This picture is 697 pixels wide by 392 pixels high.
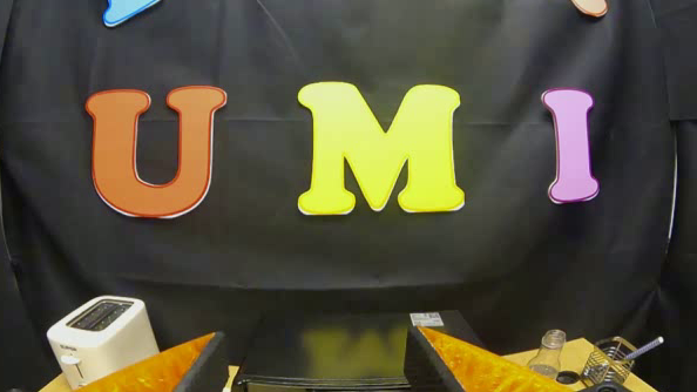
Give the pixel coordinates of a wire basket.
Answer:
(610, 359)

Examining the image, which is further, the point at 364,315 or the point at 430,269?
the point at 430,269

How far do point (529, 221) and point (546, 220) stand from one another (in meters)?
0.045

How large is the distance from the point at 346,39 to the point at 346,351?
0.632 m

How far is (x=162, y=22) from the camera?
625 millimetres

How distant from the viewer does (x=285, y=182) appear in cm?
68.8

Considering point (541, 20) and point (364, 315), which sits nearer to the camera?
point (364, 315)

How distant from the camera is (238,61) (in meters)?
0.665

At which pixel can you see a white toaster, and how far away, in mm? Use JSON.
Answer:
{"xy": [102, 337], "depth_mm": 425}

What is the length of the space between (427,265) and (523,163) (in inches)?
12.39

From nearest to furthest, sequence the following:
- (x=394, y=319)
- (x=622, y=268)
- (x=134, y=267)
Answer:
1. (x=394, y=319)
2. (x=134, y=267)
3. (x=622, y=268)

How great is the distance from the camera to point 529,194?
73.4cm

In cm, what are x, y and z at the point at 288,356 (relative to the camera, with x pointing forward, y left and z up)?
(41.3, 6.9, -22.2)

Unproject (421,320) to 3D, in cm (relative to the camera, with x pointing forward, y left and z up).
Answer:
(51.4, -10.9, -20.7)

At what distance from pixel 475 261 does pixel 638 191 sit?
1.676 feet

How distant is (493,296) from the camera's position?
29.37 inches

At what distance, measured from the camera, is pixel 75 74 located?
581 millimetres

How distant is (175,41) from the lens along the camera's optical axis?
63.6 centimetres

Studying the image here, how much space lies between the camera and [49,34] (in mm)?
540
